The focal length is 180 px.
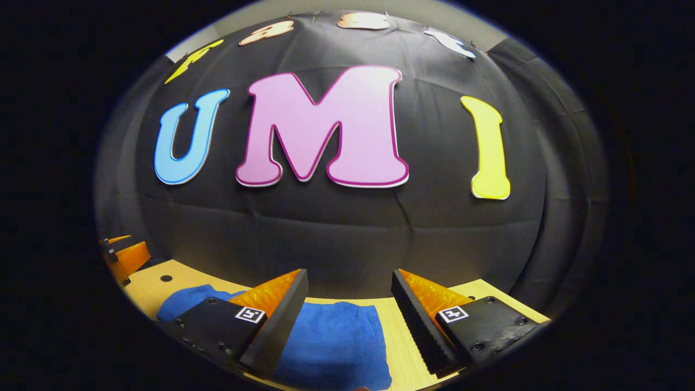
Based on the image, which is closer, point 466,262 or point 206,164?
point 206,164

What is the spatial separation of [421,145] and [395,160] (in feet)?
0.211

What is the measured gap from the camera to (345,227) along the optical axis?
0.311m

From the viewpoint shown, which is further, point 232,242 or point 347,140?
point 232,242

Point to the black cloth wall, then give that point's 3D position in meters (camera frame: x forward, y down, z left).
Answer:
(347, 239), at (0.315, 0.083, 0.002)

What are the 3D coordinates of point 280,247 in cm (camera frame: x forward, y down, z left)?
(31.9, 10.9, 13.7)

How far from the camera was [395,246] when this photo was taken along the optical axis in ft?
1.050

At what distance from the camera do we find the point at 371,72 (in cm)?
26.5

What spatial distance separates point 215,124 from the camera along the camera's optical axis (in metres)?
0.277

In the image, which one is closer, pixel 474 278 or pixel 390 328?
pixel 390 328

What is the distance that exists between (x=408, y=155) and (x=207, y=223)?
469 millimetres

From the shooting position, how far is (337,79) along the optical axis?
0.266 meters

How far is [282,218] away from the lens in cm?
30.7

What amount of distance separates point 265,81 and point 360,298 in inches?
24.20

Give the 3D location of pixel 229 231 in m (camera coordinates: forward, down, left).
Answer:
(0.312, 0.078, 0.262)

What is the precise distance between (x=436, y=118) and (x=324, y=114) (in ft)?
0.724

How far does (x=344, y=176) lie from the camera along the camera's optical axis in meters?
0.291

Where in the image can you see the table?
(404, 337)

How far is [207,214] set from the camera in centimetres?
30.4
